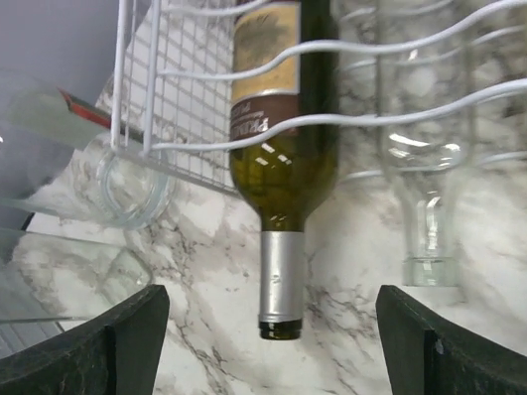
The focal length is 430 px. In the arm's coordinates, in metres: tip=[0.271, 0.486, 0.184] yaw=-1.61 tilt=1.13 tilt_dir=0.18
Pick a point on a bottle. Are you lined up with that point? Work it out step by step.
Bottle: at (282, 168)
Where the gripper would land if lowered vertically: (385, 313)
Offset right in the image ≈ -0.041 m
Offset up in the image ≈ 0.085 m
Image right, in the arm's axes = (cos(yaw), sin(yaw)) = (cos(-1.61), sin(-1.61)) = (-0.039, -0.999)
Image up, in the arm's axes = (-sin(yaw), cos(yaw)) = (0.999, -0.039)
Move = offset right * image right + offset up * image up = -0.041 * (-0.039, -0.999) + 0.085 * (0.999, -0.039) = (0.087, 0.038) m
New position = tip + move = (0.271, 0.486) + (0.087, 0.038) = (0.358, 0.524) m
Length of the move = sqrt(0.087^2 + 0.038^2) = 0.095 m
Lined up (within 0.02 m)? 0.095 >= 0.02, so no
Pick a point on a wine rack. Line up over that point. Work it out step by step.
Wine rack: at (151, 94)
Where the gripper would land if lowered vertically: (385, 313)
Offset right in the image ≈ -0.093 m
Offset up in the image ≈ 0.116 m
Image right, in the arm's axes = (cos(yaw), sin(yaw)) = (cos(-1.61), sin(-1.61)) = (-0.039, -0.999)
Image up, in the arm's axes = (-sin(yaw), cos(yaw)) = (0.999, -0.039)
Move = offset right * image right + offset up * image up = -0.093 * (-0.039, -0.999) + 0.116 * (0.999, -0.039) = (0.120, 0.088) m
New position = tip + move = (0.271, 0.486) + (0.120, 0.088) = (0.391, 0.574) m
Length of the move = sqrt(0.120^2 + 0.088^2) = 0.149 m
Lined up before the move (within 0.02 m)? 0.149 >= 0.02, so no
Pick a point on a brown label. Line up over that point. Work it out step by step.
Brown label: at (264, 93)
Where the gripper would land if lowered vertically: (385, 313)
Offset right in the image ≈ -0.045 m
Offset up in the image ≈ 0.128 m
Image right, in the arm's axes = (cos(yaw), sin(yaw)) = (cos(-1.61), sin(-1.61)) = (-0.039, -0.999)
Image up, in the arm's axes = (-sin(yaw), cos(yaw)) = (0.999, -0.039)
Move = offset right * image right + offset up * image up = -0.045 * (-0.039, -0.999) + 0.128 * (0.999, -0.039) = (0.130, 0.040) m
New position = tip + move = (0.271, 0.486) + (0.130, 0.040) = (0.401, 0.526) m
Length of the move = sqrt(0.130^2 + 0.040^2) = 0.136 m
Lined up before the move (within 0.02 m)? 0.136 >= 0.02, so no
